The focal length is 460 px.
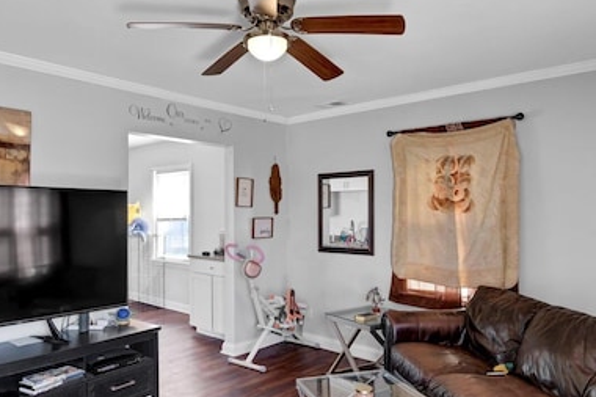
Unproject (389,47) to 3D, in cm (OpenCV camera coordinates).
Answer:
(60, -100, 316)

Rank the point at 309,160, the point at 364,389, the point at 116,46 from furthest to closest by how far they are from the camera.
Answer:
1. the point at 309,160
2. the point at 116,46
3. the point at 364,389

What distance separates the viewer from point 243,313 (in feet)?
15.9

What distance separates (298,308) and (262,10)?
345 centimetres

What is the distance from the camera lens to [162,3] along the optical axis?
2.40 meters

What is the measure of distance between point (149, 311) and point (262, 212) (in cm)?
286

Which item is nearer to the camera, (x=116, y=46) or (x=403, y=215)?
(x=116, y=46)

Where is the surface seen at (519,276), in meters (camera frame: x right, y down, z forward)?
(1.79, 0.64, 3.84)

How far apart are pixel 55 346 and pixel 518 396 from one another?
286cm

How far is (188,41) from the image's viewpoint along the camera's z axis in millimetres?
2938

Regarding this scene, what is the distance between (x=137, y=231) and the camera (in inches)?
278

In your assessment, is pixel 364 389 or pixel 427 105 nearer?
pixel 364 389

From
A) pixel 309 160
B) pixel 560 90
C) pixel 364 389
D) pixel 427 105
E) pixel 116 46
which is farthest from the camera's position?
pixel 309 160

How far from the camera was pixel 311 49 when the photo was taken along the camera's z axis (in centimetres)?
233

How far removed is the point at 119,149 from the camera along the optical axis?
373 cm

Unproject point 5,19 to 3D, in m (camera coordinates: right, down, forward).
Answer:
(-1.67, -1.02, 2.55)

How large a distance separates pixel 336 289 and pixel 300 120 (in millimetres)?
1942

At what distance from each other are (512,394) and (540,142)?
206 cm

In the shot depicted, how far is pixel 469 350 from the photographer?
3.50 metres

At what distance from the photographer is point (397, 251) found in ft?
14.6

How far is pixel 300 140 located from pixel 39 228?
9.99ft

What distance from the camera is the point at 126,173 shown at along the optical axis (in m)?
3.76

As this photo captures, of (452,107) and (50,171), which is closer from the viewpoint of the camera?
(50,171)
